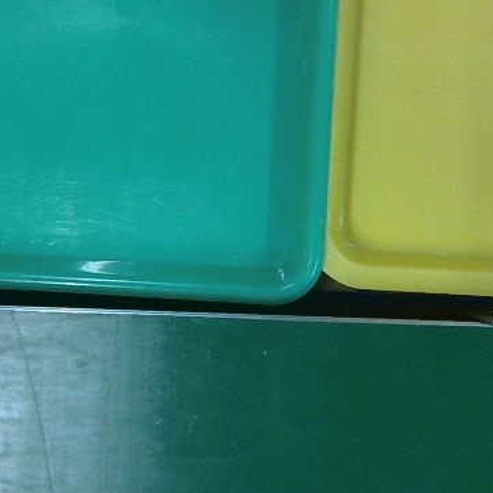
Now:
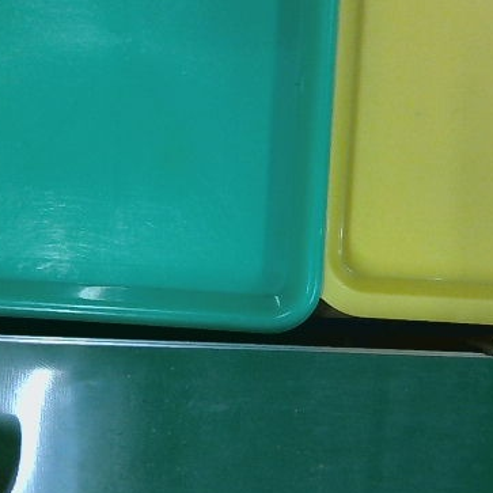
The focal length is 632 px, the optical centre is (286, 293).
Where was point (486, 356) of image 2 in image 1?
[482, 325]
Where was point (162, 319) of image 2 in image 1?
[169, 292]
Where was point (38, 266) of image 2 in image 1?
[50, 242]
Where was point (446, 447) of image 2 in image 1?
[443, 412]
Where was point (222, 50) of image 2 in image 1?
[225, 31]
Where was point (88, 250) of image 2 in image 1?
[98, 226]
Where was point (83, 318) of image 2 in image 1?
[91, 291]
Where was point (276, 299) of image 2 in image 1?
[279, 272]
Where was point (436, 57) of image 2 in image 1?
[435, 36]
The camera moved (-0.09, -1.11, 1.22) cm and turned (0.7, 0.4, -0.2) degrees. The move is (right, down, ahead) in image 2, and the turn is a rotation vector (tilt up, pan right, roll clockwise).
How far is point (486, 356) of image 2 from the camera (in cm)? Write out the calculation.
Same point in image 1: (482, 325)
Lens distortion: small
Without the rotation = (482, 325) rotated by (-0.7, -0.4, 0.2) degrees = (477, 333)
Disparity in y = 333 - 356 = -23 px
Pixels from centre = 333 - 293 = 40 px
Depth = (focal length * move down - pixels from centre * move ahead) / disparity = (632 * (-1.11) - 40 * 1.22) / (-23) = (-701.52 - 48.8) / (-23) = -750.32 / (-23) = 32.6 cm
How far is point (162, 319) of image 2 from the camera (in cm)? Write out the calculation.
Same point in image 1: (169, 292)
Lens distortion: small
Without the rotation = (169, 292) rotated by (-0.7, -0.4, 0.2) degrees = (164, 299)
Disparity in y = 299 - 319 = -20 px
Pixels from centre = 299 - 293 = 6 px
Depth = (focal length * move down - pixels from centre * move ahead) / disparity = (632 * (-1.11) - 6 * 1.22) / (-20) = (-701.52 - 7.32) / (-20) = -708.84 / (-20) = 35.4 cm
